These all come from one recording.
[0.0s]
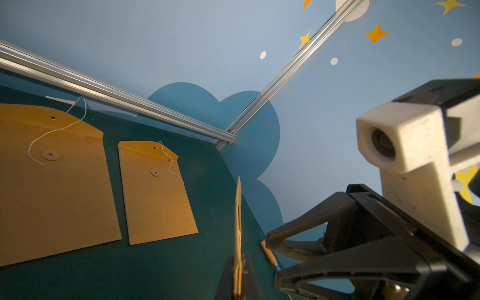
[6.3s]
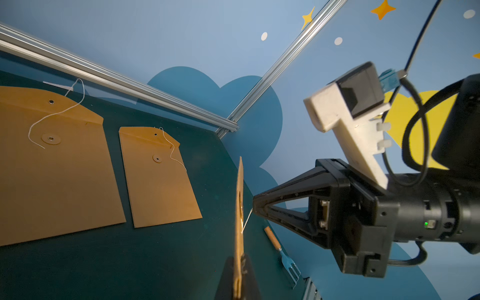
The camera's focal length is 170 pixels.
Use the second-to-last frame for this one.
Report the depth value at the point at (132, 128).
That's 477 millimetres.

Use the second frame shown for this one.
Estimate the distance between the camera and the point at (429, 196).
I'd estimate 138 millimetres.

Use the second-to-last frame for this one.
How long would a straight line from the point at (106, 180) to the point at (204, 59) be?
Roughly 388 millimetres in a straight line.

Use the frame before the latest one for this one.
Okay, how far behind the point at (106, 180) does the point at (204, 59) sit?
By about 146 millimetres.

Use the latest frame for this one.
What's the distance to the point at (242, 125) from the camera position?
It's 794 millimetres away.

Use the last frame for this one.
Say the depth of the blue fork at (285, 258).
About 578 millimetres from the camera.

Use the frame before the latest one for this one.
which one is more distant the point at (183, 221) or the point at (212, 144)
It's the point at (212, 144).

